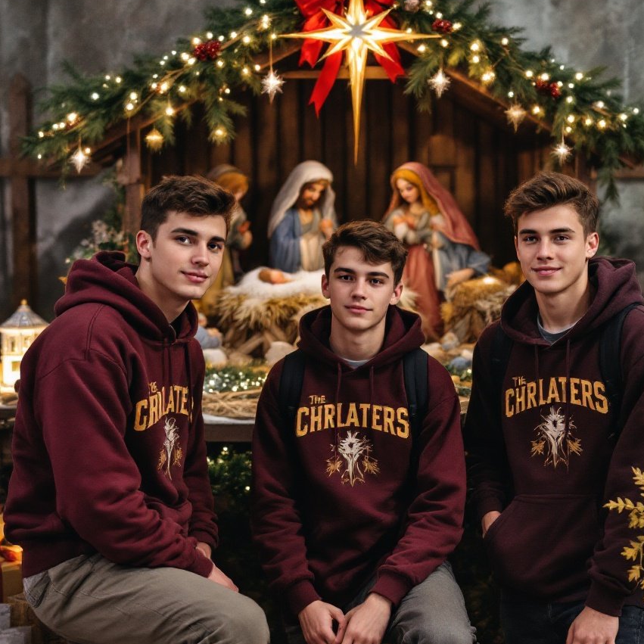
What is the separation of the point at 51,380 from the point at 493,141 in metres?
4.10

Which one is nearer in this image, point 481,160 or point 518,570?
point 518,570

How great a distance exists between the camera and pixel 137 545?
7.41 feet

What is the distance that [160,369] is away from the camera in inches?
101

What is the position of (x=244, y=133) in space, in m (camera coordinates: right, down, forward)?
(-0.51, -1.24, 5.76)

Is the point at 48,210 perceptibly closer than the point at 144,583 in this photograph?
No

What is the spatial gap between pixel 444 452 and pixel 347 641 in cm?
63

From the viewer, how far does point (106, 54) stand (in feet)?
22.1

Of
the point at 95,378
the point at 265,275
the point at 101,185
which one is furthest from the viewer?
the point at 101,185

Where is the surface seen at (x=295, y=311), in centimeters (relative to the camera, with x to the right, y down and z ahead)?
(-15, -6, 496)

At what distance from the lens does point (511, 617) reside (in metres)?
2.69

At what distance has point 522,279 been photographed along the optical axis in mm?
5233

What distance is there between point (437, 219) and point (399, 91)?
3.27 ft

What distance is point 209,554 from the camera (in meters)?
2.71

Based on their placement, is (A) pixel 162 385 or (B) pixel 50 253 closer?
(A) pixel 162 385

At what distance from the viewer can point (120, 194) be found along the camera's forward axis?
5.18m

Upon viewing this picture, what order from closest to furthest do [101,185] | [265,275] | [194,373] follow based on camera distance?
[194,373] < [265,275] < [101,185]

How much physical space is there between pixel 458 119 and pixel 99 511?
4187 millimetres

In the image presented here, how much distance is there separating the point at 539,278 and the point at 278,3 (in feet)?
8.57

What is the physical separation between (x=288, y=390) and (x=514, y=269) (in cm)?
279

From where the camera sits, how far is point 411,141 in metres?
5.78

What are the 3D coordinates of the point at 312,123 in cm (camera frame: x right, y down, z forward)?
(-6, -132, 580)

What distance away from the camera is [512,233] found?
18.8ft
